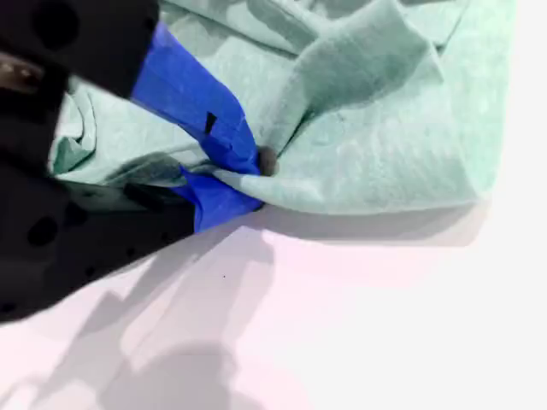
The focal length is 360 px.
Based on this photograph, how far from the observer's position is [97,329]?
15.4cm

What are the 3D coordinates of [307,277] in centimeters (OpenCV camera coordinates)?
(0.5, 3.1, 12.9)

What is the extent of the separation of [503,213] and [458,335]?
4.3 cm

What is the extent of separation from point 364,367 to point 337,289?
26 mm

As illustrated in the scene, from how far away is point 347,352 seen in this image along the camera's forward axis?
0.113 metres

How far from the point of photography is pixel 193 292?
0.145 meters

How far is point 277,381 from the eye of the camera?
117 millimetres

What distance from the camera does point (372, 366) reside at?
0.357 ft

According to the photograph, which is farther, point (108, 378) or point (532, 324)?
point (108, 378)

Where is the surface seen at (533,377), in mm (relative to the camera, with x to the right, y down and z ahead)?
(60, 49, 94)

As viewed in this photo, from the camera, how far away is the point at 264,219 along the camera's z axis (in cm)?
14.8

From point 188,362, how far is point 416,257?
0.290 feet

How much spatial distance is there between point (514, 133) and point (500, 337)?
7.3 cm

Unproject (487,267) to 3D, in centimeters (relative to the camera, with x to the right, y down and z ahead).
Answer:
(5.7, 2.3, 11.0)

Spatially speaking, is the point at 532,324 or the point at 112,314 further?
the point at 112,314

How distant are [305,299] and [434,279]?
0.139 feet

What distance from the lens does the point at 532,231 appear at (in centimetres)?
11.0

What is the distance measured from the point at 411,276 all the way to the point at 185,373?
0.282 feet

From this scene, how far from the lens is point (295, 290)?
129 mm

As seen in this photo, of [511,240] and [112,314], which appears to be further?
[112,314]

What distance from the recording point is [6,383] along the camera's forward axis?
0.157 meters
